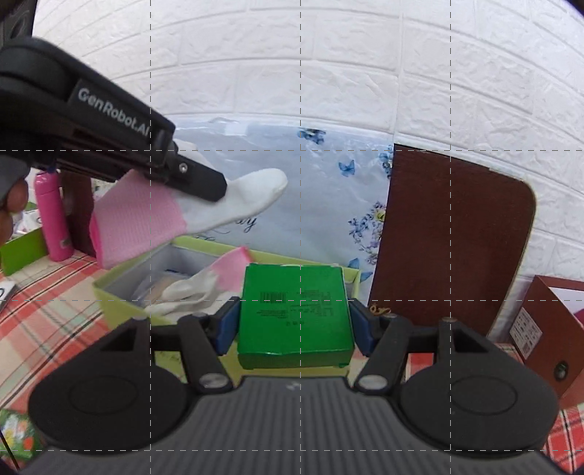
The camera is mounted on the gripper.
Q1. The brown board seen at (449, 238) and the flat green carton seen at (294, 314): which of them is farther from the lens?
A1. The brown board

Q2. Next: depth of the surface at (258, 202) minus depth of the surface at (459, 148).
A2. -97 millimeters

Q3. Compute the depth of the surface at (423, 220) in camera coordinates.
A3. 291 millimeters

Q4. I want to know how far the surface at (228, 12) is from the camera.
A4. 270 millimeters

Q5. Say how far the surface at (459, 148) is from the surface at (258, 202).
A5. 259 millimeters

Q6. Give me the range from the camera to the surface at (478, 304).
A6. 305 millimeters

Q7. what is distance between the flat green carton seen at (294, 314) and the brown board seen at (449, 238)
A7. 252 millimeters

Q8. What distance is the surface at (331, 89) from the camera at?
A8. 286 millimeters

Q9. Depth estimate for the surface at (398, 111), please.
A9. 277 millimeters

